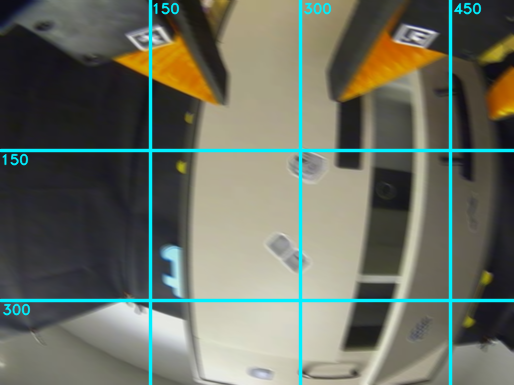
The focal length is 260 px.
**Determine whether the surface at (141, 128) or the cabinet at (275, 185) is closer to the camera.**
cabinet at (275, 185)

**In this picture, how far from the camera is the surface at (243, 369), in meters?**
0.366

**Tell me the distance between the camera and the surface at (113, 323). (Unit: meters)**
1.735

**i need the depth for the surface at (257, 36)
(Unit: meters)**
0.338

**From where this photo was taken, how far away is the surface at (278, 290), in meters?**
0.324

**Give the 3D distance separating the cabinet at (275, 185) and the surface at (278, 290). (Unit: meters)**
0.165

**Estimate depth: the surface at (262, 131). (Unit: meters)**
0.332

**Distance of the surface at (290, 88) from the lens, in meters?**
0.322

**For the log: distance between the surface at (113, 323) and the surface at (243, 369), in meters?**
2.130

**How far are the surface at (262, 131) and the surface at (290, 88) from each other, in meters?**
0.082

